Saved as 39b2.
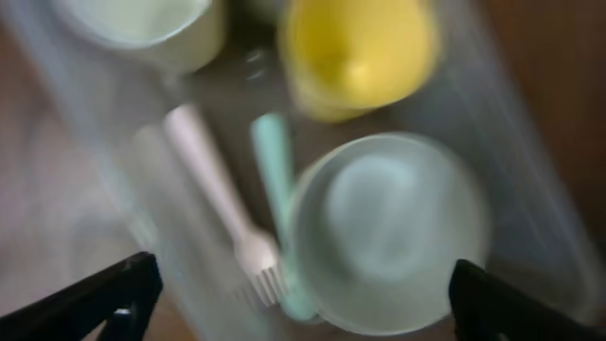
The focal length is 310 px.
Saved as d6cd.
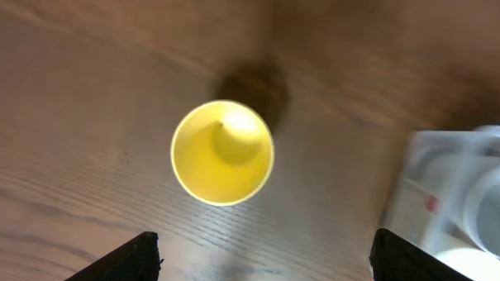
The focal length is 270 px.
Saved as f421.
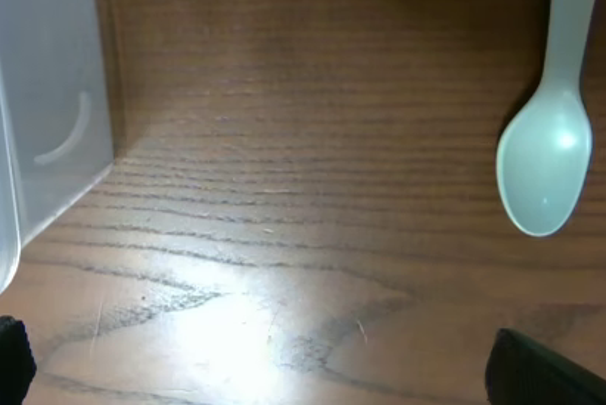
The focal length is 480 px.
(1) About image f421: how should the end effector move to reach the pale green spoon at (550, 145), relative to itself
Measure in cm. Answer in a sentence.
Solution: The move is 11.1 centimeters to the right, 1.1 centimeters up and 9.7 centimeters forward.
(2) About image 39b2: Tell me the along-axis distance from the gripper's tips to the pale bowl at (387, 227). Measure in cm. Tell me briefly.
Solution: 9.9 centimeters along the approach axis.
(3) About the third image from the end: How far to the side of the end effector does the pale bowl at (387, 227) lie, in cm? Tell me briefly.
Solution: Looks like 5.8 centimeters to the right.
